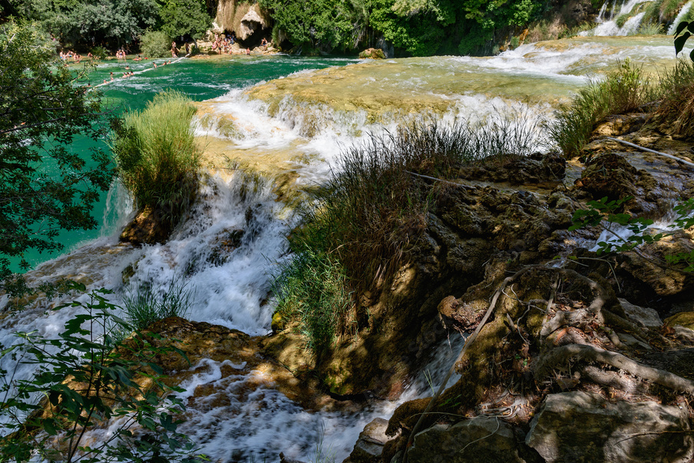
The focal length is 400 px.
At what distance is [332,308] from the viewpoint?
11.0 ft

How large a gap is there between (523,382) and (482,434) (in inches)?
13.1

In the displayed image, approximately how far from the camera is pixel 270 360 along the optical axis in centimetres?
364

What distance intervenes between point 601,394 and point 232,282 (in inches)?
169

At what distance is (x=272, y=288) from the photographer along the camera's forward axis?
14.0 feet

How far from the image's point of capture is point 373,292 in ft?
10.9

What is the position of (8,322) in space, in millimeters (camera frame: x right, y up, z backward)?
(-4194, -1130, -4988)

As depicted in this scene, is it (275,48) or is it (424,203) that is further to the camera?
(275,48)

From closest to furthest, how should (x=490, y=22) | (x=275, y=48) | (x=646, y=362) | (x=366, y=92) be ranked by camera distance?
1. (x=646, y=362)
2. (x=366, y=92)
3. (x=490, y=22)
4. (x=275, y=48)

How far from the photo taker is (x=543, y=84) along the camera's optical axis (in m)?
7.98

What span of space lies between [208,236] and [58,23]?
817 inches

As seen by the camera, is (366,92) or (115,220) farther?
(366,92)

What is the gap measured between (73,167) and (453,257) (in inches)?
173

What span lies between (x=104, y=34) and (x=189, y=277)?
890 inches

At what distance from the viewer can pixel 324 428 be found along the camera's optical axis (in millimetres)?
2920

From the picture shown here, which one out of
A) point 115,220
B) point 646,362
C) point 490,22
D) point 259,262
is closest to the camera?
point 646,362

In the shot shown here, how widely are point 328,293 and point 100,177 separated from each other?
348 cm

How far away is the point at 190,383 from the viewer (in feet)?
10.7

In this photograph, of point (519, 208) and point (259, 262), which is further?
point (259, 262)

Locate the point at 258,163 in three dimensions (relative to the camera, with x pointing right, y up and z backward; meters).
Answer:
(-1.39, 1.06, -6.27)

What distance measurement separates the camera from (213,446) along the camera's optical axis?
105 inches

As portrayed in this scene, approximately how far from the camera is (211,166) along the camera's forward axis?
6.36 meters

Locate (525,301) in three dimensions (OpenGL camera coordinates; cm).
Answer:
(91, -35, -205)
